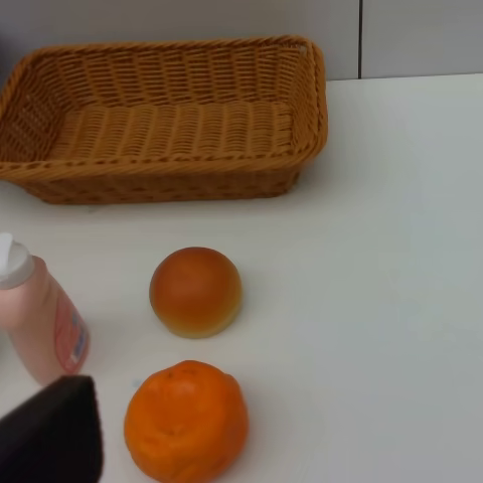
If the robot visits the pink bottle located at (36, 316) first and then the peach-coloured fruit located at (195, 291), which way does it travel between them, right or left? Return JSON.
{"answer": "right"}

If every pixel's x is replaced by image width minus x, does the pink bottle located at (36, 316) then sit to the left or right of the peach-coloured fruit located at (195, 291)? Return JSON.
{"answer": "right"}

